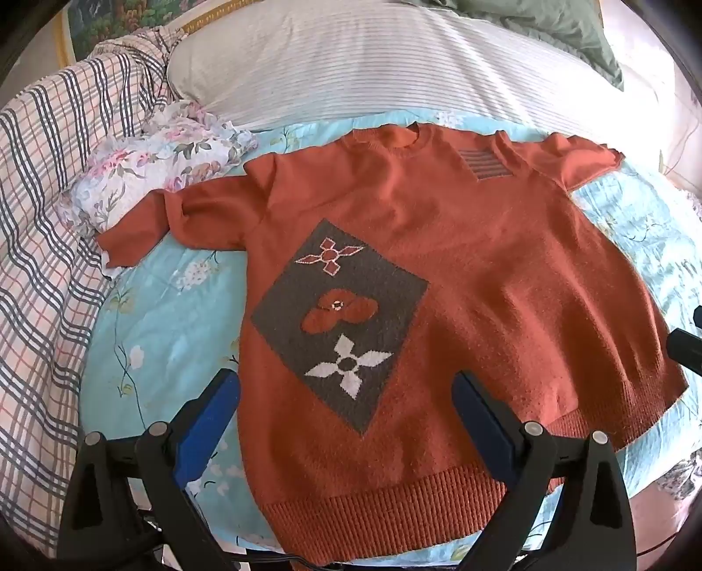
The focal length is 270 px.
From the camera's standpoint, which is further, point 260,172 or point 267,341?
point 260,172

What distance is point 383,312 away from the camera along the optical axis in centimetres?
24.3

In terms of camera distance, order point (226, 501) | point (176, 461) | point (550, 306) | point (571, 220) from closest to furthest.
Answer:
point (176, 461) → point (226, 501) → point (550, 306) → point (571, 220)

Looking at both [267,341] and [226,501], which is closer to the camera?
[226,501]

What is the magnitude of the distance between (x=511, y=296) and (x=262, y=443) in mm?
246

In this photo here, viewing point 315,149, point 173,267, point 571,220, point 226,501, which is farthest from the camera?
point 315,149

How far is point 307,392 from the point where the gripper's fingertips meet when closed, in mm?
94

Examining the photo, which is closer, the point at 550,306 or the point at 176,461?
the point at 176,461

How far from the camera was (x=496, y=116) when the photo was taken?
17.97 inches

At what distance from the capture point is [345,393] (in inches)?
7.95

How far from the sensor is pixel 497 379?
17.5 cm

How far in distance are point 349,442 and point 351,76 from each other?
25.02 inches

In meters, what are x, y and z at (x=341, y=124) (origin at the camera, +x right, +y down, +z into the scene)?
(-0.011, -0.369, 0.507)

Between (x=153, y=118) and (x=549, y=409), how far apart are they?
882 mm

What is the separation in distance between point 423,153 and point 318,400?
40.2cm

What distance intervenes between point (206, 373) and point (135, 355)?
0.126 m

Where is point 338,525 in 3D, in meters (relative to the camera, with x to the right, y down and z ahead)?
(-0.006, 0.161, 0.140)

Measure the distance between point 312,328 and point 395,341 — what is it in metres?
0.077

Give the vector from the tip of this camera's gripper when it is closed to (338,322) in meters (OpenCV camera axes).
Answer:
(-0.007, -0.010, 0.116)

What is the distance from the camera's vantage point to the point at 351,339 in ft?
0.763

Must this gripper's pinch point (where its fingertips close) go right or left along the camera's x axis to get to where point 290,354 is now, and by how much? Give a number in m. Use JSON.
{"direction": "left", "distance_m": 0.049}

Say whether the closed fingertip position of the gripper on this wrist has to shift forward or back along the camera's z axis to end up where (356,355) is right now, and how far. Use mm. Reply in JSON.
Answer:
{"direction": "forward", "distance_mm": 92}

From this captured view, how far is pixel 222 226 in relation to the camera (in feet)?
1.234

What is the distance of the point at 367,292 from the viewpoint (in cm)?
26.2

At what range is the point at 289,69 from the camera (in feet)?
1.412

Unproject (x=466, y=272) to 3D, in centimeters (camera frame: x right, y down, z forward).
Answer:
(11.9, -2.3, 25.0)

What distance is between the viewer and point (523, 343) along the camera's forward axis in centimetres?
18.1
